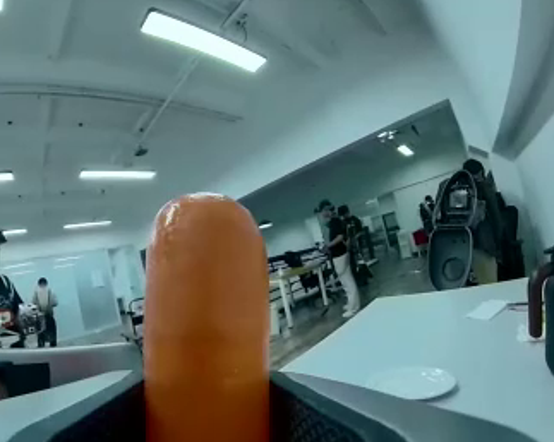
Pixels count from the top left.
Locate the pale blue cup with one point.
I can't tell, because I don't see any pale blue cup.
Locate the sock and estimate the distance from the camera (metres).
No sock in view, so I can't say.
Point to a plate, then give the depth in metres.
[415, 384], 0.45 metres
